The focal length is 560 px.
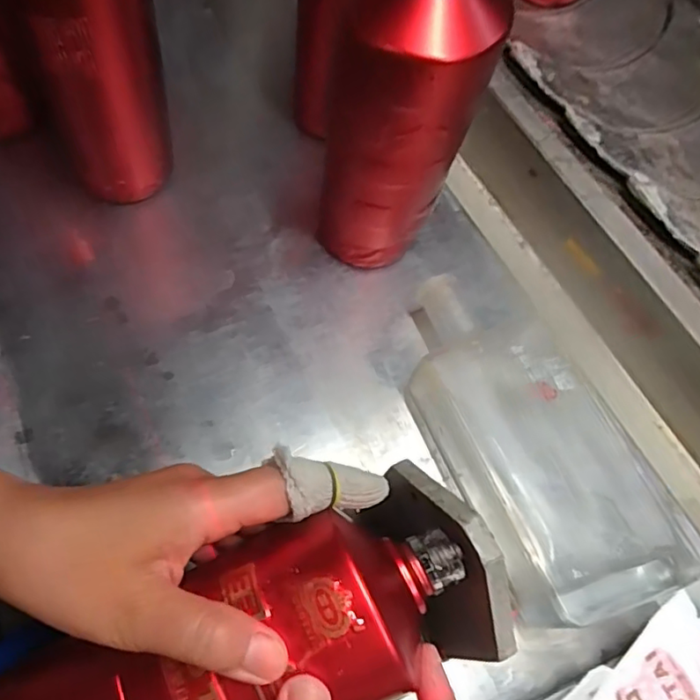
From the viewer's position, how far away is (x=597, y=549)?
32.6cm

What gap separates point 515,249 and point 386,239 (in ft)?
0.518

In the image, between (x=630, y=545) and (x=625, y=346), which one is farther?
(x=625, y=346)

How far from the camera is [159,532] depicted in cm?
19.6

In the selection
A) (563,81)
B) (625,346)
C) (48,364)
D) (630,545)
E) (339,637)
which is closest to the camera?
(339,637)

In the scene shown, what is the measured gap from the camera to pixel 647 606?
1.116 ft

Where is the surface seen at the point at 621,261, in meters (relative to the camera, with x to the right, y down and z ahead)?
(0.186, -0.059, 0.446)

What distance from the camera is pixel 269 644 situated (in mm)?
190

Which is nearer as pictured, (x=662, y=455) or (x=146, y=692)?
(x=146, y=692)

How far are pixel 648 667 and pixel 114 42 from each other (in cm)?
46.8

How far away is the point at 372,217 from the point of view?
1.299 feet

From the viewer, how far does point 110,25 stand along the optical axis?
32.1cm

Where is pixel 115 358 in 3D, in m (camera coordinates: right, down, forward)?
(-0.170, 0.007, 0.382)

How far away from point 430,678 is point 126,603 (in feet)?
0.413

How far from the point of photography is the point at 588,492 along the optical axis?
34.1 cm

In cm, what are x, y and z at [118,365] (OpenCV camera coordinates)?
(-16.7, 1.2, 38.0)

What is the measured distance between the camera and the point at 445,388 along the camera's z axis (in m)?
0.363

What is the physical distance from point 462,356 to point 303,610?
0.691 feet

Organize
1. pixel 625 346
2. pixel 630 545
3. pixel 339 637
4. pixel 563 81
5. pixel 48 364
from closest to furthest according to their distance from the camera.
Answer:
pixel 339 637 < pixel 630 545 < pixel 48 364 < pixel 625 346 < pixel 563 81

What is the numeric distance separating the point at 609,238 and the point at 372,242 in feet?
0.564

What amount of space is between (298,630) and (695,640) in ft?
0.859

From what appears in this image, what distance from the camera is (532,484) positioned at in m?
0.341
